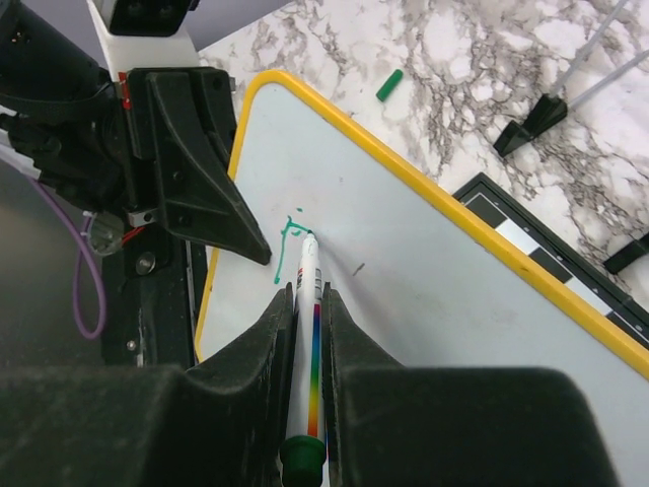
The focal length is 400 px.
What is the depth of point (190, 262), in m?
0.49
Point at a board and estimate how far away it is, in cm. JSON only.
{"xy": [433, 283], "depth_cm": 16.1}
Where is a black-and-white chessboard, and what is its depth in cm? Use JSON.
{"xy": [481, 195], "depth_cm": 36.7}
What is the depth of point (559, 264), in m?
0.32
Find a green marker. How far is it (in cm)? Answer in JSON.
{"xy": [398, 75], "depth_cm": 46.6}
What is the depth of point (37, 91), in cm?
24.9
